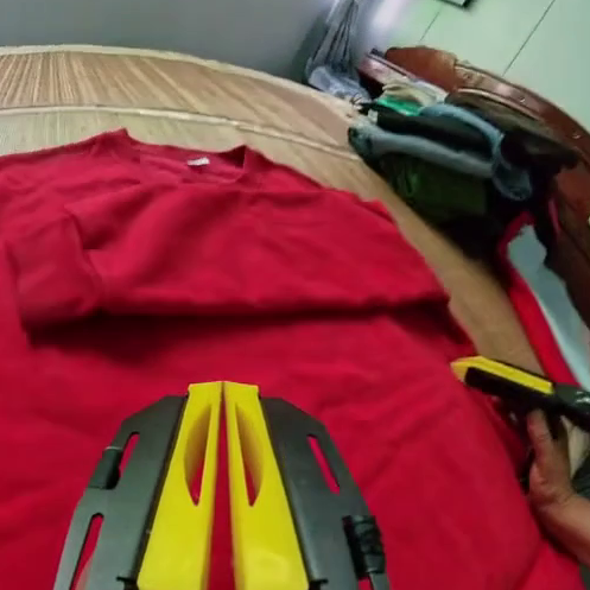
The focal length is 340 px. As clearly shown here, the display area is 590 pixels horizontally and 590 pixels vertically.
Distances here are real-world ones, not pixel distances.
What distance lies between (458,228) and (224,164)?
63.9 cm

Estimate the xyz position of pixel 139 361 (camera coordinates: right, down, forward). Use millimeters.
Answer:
(-96, 39, 191)

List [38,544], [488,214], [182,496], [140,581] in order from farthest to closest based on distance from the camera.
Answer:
[488,214] > [38,544] > [182,496] > [140,581]

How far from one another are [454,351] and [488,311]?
0.774ft

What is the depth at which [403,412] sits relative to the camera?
0.279m

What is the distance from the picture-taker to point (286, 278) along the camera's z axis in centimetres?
29.7

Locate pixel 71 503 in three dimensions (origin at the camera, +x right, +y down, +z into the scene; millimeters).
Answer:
(-107, 97, 115)

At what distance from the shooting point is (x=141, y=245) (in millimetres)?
234

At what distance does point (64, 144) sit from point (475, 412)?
0.582 m

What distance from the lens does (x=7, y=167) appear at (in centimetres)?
25.8

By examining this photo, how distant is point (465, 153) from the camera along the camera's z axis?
0.740 metres

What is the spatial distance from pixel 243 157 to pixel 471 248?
0.632 m

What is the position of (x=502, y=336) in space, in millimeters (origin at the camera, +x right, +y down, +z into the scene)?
(364, 48, 540)

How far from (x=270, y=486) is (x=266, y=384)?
0.503 feet

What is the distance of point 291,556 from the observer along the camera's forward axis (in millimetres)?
57

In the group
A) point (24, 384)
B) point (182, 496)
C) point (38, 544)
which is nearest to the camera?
point (182, 496)

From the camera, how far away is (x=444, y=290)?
42.5 centimetres

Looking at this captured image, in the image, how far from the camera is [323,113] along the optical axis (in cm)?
114.2

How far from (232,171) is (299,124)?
1.610ft

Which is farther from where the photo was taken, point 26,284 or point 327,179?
point 327,179

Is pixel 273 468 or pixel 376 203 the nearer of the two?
pixel 273 468

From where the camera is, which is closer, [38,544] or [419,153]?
[38,544]

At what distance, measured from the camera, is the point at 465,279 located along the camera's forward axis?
621 mm
